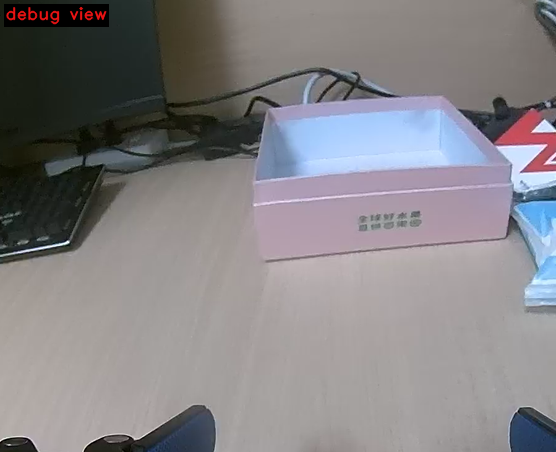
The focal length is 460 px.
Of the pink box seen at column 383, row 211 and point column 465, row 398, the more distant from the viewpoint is the pink box seen at column 383, row 211.
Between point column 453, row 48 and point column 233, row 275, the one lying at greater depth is point column 453, row 48.
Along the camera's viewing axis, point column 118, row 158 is 60.1 cm out.
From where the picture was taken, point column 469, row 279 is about 31.2 cm away.
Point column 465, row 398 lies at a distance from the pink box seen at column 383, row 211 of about 15.5 cm.
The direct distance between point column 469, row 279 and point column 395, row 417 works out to 13.4 cm.
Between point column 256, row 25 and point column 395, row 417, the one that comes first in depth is point column 395, row 417.
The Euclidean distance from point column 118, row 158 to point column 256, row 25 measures 24.8 cm.
